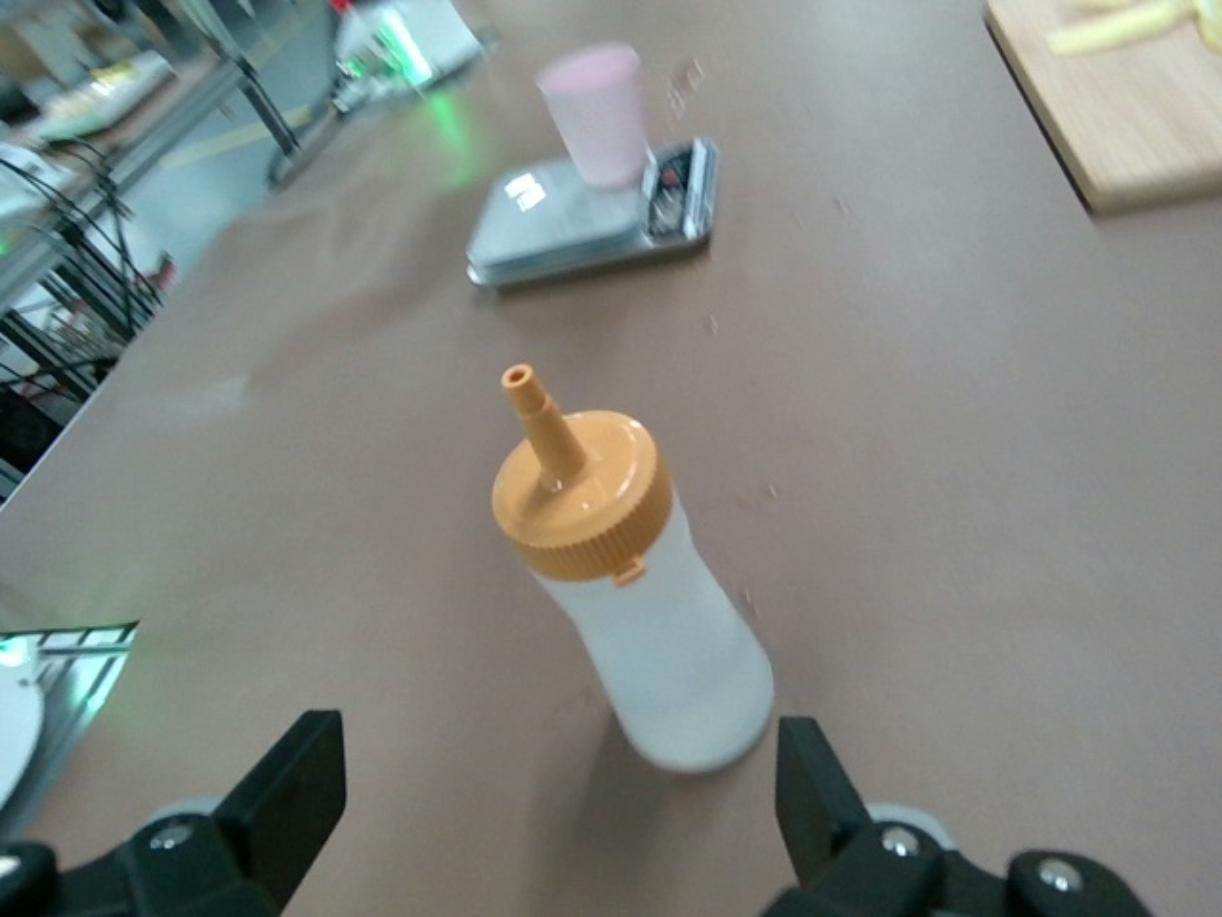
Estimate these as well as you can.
How wide does the hand have to open to take the cup at (592,86)? [millimeters]
=> 67 mm
How long is the cup at (592,86) from one end to the other? [millimeters]
=> 104 mm
To pick up the bottle at (587,507), how wide is it across? [millimeters]
=> 48 mm
Of the two, the scale at (545,228) and the bottle at (587,507), which one is farther back?
=> the scale
